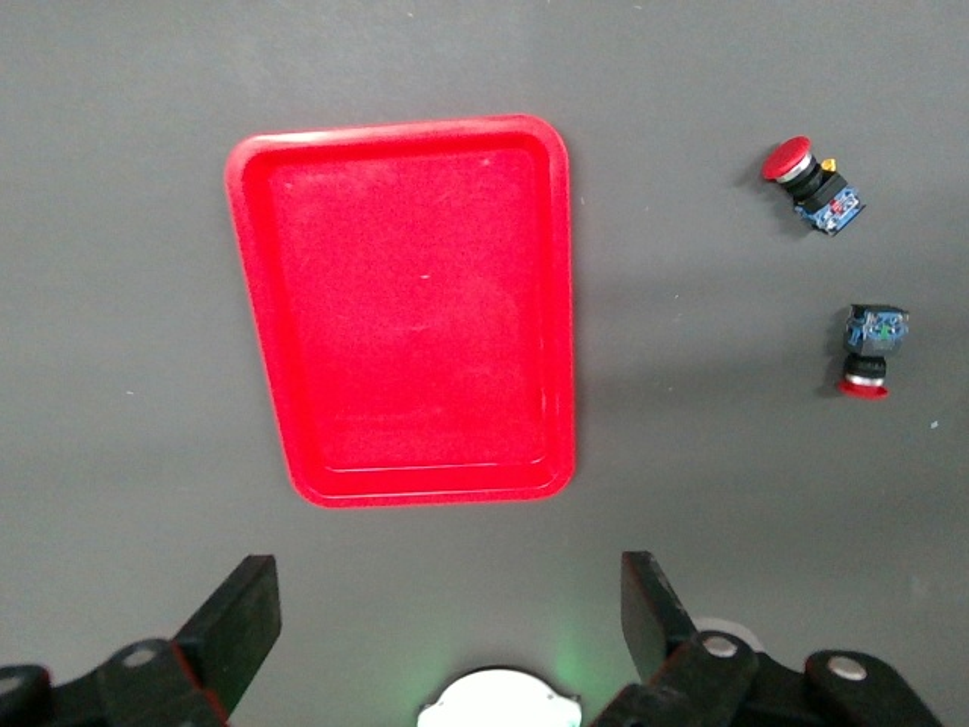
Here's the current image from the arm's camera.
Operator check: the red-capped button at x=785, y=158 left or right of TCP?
For the red-capped button at x=785, y=158, it's right.
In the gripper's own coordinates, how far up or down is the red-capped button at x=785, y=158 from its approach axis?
The red-capped button at x=785, y=158 is 19.8 cm up.
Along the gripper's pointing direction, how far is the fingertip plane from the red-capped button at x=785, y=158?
29.8 cm along the approach axis.
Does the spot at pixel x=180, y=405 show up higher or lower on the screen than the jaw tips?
In the shot, the spot at pixel x=180, y=405 appears higher than the jaw tips.
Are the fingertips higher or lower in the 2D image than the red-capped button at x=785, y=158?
In the 2D image, the fingertips appear lower than the red-capped button at x=785, y=158.
